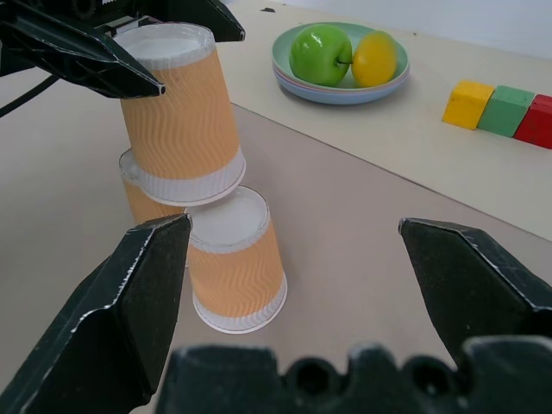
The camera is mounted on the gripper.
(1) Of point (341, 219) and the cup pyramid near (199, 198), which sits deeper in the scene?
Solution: point (341, 219)
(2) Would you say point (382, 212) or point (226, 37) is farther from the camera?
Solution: point (382, 212)
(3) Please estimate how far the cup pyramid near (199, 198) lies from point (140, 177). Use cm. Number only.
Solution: 4.2
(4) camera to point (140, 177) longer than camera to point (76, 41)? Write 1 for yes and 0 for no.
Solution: 1
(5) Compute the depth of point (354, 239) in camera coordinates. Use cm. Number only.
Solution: 30.1
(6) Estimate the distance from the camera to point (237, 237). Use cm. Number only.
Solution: 19.3
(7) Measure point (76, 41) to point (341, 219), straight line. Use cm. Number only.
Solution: 24.6
